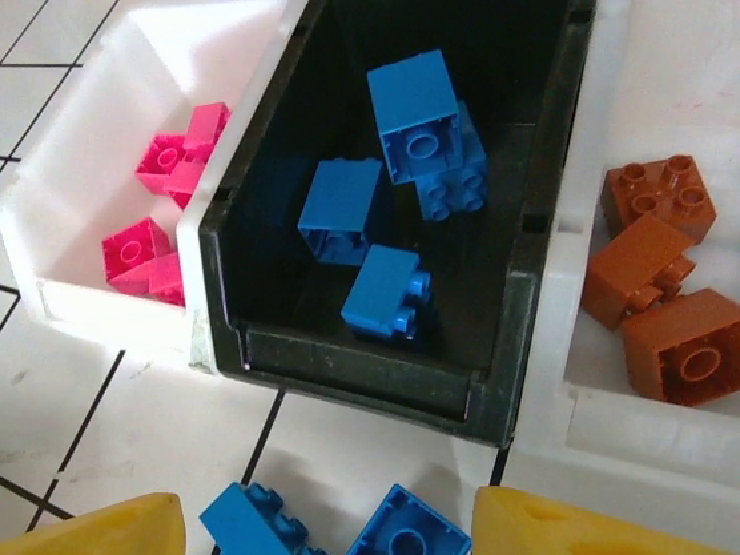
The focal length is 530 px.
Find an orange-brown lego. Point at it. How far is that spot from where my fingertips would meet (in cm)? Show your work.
Where the fingertips would meet: at (325, 519), depth ≈ 9.3 cm
Orange-brown lego: at (638, 272), depth ≈ 18.3 cm
Forward = object depth - fingertip depth = 18.3 - 9.3 = 9.0 cm
Right of the fingertips ≈ 11.2 cm
Down from the fingertips ≈ -5.3 cm
Total distance = √(forward² + right² + down²) = √(9.0² + 11.2² + (-5.3)²) = 15.3 cm
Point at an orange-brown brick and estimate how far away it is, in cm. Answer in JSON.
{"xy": [682, 345], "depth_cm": 17.3}
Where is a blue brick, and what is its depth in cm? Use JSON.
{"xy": [262, 542], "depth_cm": 18.8}
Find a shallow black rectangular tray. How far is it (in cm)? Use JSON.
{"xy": [514, 52], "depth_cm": 22.5}
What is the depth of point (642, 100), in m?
0.226
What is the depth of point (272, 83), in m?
0.221
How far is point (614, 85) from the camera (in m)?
0.167
